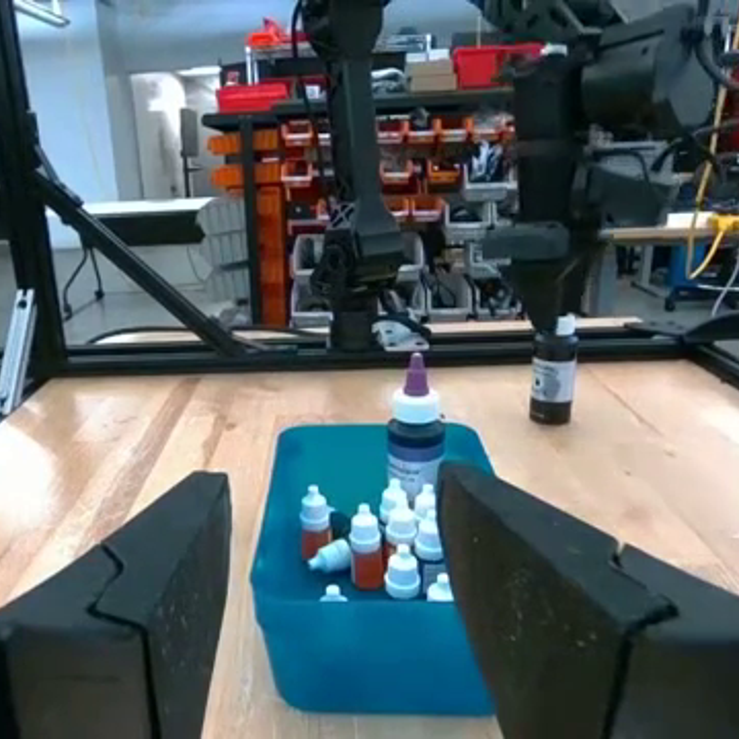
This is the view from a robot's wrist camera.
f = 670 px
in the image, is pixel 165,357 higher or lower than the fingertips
higher
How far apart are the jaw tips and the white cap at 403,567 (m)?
0.267
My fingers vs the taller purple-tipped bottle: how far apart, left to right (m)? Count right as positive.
0.072
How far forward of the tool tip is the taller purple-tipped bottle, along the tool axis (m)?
0.260
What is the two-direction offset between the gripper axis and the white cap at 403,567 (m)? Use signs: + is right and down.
[0.056, 0.167]
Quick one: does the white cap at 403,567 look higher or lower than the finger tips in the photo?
lower
